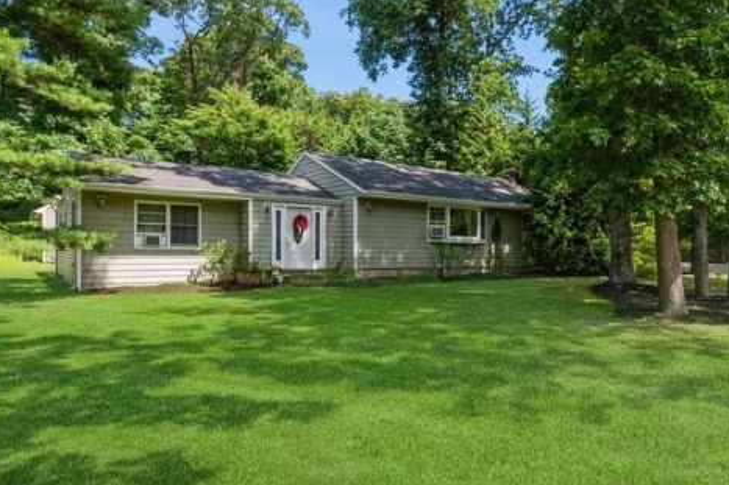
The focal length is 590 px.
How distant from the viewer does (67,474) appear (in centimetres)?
371

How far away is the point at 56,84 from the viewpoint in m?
4.65

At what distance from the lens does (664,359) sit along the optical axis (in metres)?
6.07

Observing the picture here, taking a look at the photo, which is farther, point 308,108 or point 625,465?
point 308,108

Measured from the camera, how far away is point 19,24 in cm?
458

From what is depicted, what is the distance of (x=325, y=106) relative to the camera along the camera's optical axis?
154ft

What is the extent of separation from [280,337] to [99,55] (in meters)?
4.10

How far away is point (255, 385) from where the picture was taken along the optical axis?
18.0 feet

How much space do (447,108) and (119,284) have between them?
55.1 ft

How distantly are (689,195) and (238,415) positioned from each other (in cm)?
700

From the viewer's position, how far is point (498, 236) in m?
19.0

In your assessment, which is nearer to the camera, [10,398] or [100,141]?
[10,398]

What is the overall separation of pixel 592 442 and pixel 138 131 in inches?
999

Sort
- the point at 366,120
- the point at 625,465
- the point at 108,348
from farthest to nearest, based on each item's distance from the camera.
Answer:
the point at 366,120
the point at 108,348
the point at 625,465

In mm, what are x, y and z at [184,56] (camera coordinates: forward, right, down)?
(36758, -10301, -10966)

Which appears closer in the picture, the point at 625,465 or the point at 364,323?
the point at 625,465

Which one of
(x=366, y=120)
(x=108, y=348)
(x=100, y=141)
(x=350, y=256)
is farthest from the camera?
(x=366, y=120)

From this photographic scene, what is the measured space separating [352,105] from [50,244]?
1807 inches

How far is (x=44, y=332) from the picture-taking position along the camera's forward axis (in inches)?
325

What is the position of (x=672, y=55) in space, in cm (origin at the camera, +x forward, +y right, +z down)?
(796, 440, -268)

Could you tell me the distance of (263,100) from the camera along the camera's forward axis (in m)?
32.5

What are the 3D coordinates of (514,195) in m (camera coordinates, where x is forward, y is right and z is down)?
(19.91, 5.24, -1.62)

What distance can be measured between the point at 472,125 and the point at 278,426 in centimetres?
2335
